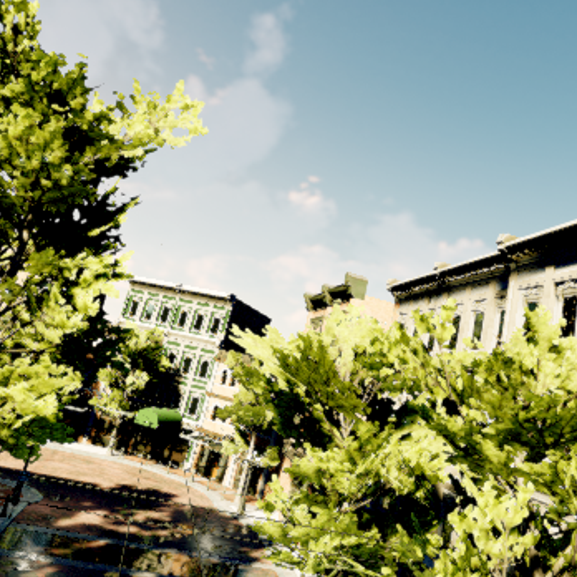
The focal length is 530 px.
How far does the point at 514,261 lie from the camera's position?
56.3ft

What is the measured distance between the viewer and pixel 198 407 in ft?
146

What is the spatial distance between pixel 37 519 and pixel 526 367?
24.3 m

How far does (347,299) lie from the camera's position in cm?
3424

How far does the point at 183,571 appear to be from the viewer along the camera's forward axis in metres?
23.2

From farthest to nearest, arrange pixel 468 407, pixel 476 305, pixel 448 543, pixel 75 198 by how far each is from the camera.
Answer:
1. pixel 476 305
2. pixel 448 543
3. pixel 75 198
4. pixel 468 407

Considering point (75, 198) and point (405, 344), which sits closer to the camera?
point (405, 344)

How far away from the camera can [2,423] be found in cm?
1443

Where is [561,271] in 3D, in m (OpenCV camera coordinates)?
(7.95, -0.53, 15.09)

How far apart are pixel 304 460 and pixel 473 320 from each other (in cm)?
862

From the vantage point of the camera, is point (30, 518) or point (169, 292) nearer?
point (30, 518)

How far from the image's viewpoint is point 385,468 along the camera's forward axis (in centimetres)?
1610

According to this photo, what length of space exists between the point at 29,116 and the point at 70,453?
32.8m

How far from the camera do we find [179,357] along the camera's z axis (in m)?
45.9

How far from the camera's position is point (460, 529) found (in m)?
7.78

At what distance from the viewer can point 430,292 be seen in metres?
23.5

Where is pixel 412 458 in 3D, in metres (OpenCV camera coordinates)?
(3.68, 4.97, 15.90)

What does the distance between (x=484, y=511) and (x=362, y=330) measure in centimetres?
1160

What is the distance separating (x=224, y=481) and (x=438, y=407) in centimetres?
3590

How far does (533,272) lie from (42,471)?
1213 inches

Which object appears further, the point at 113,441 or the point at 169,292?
the point at 169,292

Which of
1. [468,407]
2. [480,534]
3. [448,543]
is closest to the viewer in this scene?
[480,534]

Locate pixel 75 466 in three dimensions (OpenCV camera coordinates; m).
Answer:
(-14.15, 11.79, 37.02)
